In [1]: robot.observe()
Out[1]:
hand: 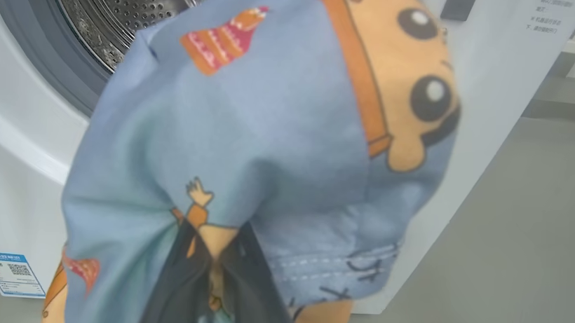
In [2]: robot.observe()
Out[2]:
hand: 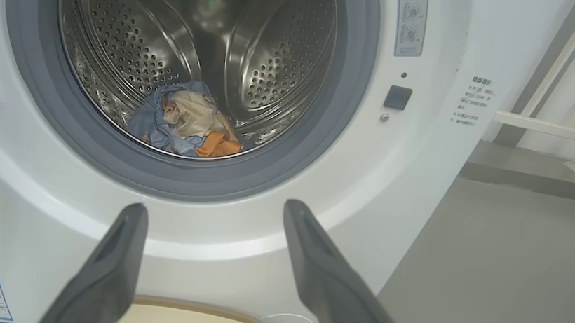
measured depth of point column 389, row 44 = 0.318 metres.
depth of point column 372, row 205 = 0.393 metres.
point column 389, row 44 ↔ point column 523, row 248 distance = 0.927 metres.
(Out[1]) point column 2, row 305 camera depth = 0.422 metres.
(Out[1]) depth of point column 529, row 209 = 0.817 metres.
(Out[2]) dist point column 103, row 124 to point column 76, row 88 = 0.050 metres.
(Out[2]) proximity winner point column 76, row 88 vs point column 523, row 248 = Point column 76, row 88.
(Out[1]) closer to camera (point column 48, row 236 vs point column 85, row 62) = Point column 85, row 62.
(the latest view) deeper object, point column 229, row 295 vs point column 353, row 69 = Point column 229, row 295.
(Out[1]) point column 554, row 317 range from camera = 0.612 metres.
